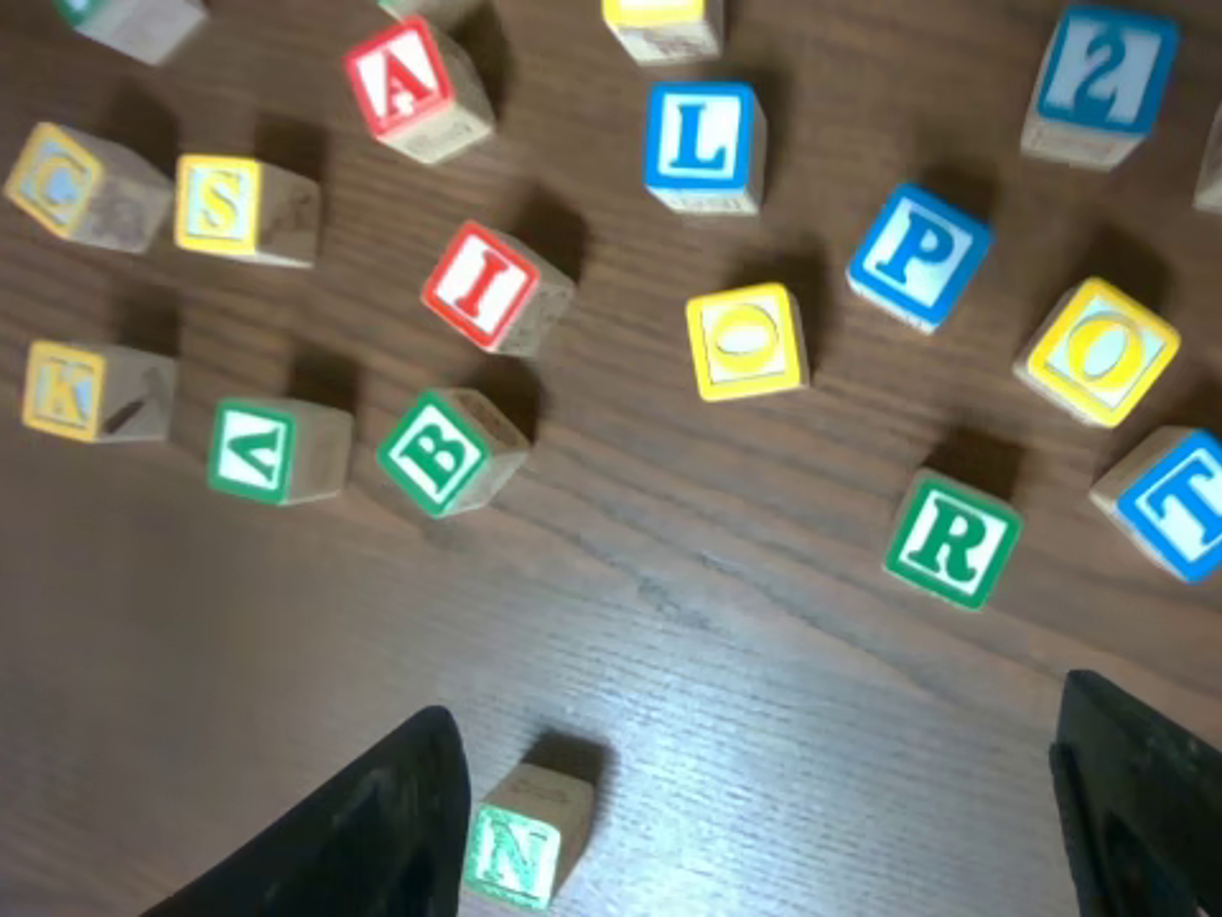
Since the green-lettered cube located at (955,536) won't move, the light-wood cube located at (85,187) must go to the right in the image to meet it.
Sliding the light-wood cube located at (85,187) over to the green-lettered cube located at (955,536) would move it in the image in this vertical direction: down.
